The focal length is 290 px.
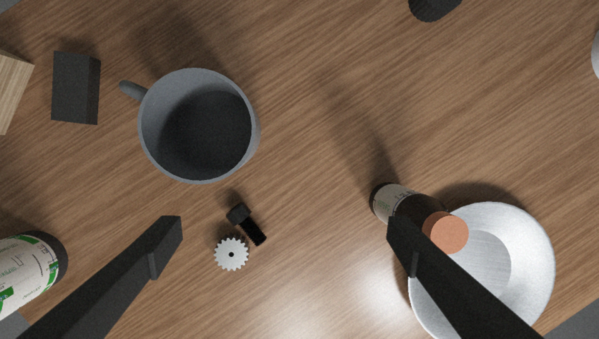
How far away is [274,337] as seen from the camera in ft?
1.138

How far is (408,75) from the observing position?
328 mm

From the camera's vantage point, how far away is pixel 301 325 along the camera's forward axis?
0.348 m

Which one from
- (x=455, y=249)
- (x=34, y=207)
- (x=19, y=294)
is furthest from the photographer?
(x=34, y=207)

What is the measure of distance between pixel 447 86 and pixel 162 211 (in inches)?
13.73

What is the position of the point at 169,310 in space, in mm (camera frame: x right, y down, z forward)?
(-148, 160, 333)

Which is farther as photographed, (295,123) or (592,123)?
(592,123)

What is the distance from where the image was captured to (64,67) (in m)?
0.281

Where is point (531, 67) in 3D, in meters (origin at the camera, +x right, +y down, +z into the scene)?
(0.269, -0.118, 0.339)

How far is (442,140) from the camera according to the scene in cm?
33.9

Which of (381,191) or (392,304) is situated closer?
(381,191)

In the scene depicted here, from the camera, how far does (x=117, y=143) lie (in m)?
0.310

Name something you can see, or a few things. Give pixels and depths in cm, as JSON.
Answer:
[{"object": "bolt", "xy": [246, 222], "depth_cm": 31.2}, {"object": "plate", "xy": [497, 263], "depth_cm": 35.6}, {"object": "gear", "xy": [232, 251], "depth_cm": 31.2}, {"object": "block", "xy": [75, 88], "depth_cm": 28.4}, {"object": "bottle", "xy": [420, 214], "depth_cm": 23.8}, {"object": "mug", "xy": [196, 125], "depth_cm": 31.1}]

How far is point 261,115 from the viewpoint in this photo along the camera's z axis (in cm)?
31.9

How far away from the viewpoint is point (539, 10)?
1.091 ft

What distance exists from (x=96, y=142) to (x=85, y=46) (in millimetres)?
97

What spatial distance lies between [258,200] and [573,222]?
0.388m

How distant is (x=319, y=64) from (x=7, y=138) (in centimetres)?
33.3
